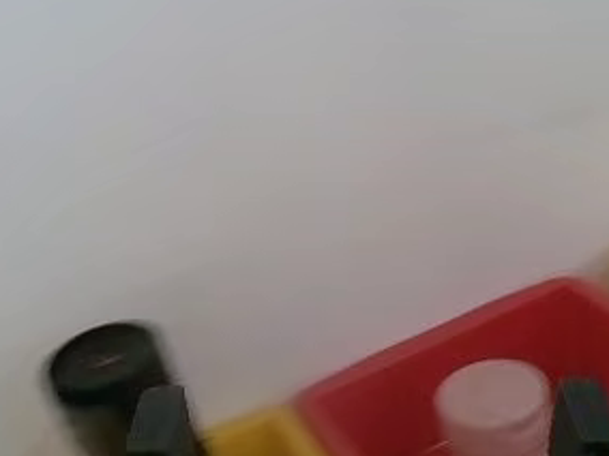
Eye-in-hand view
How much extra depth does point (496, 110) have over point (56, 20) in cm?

10.3 cm

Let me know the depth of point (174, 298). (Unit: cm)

39.0 cm

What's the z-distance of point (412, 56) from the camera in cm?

41.8 cm

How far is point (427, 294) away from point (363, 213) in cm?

6.6 cm

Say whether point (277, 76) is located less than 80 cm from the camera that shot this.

yes

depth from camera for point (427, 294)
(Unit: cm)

45.9 cm

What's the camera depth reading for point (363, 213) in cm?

42.7 cm

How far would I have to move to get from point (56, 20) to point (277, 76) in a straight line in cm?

9.6 cm

